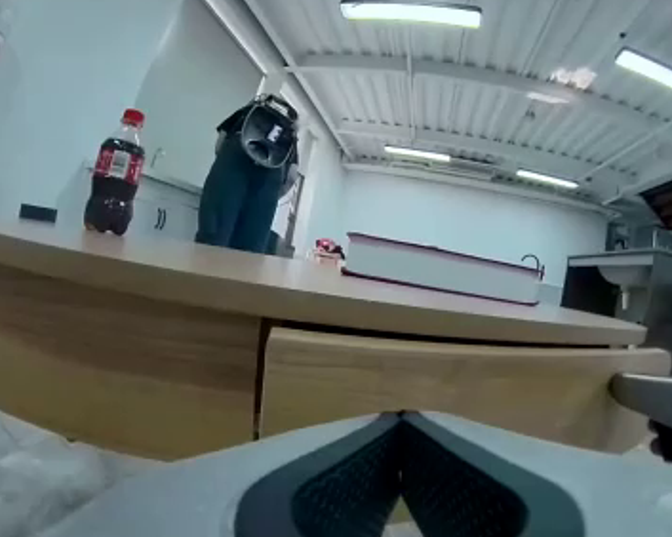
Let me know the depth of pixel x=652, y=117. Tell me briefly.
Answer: 1.90m.
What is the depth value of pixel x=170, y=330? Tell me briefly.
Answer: Approximately 0.16m.
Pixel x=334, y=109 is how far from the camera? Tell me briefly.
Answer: I'd say 4.61m.
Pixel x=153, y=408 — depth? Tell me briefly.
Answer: 0.16m or so.
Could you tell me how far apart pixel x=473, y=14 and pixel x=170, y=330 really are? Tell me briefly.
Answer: Somewhere around 2.72m.
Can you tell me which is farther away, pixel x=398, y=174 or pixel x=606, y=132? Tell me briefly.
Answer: It's pixel x=398, y=174.
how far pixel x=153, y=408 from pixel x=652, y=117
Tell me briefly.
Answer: I'd say 4.60m.
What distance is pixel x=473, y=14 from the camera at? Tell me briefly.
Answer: It's about 1.63m away.
